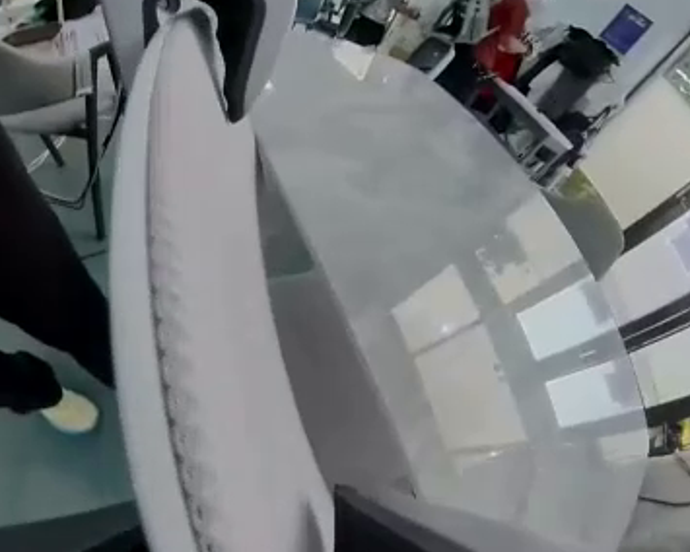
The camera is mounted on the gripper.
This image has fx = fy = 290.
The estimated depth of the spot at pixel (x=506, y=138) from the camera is 258.2 centimetres.
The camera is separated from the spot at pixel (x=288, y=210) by 27.6 centimetres.
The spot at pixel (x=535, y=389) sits 30.6 centimetres from the camera.
